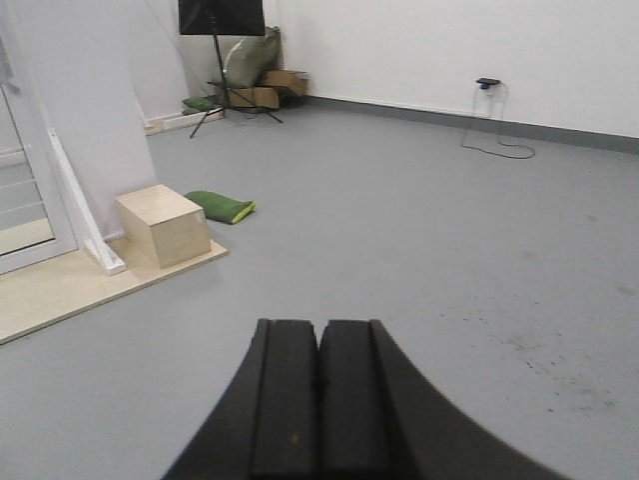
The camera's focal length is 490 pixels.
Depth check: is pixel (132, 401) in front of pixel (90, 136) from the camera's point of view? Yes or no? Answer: yes
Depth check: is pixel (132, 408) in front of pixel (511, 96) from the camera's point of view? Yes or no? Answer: yes
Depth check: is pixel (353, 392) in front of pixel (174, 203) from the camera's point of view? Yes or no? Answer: yes
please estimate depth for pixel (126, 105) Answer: about 230 cm
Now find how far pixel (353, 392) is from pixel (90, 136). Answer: about 241 cm
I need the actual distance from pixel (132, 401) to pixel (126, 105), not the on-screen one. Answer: about 143 cm
